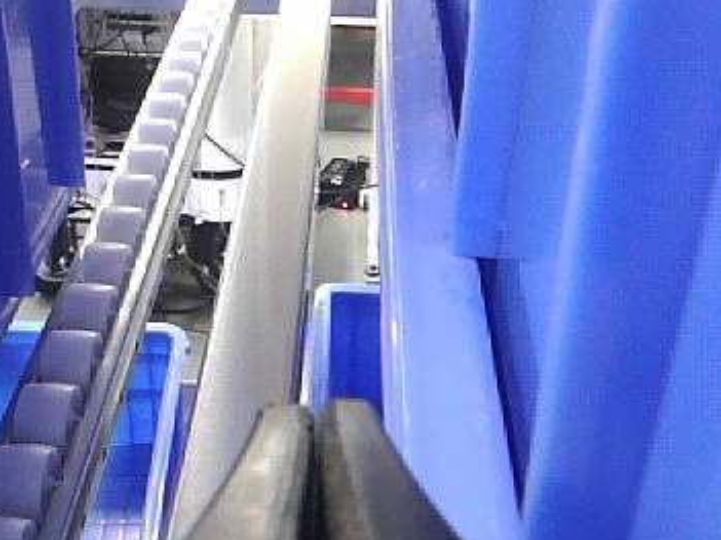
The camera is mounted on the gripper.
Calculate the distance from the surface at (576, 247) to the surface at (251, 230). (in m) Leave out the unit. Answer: 0.447
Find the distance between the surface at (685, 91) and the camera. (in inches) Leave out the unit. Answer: 4.9
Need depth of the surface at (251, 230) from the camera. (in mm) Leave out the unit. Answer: 572
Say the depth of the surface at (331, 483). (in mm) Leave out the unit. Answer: 100
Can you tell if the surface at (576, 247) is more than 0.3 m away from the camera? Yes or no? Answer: no
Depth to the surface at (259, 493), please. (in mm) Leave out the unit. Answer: 94
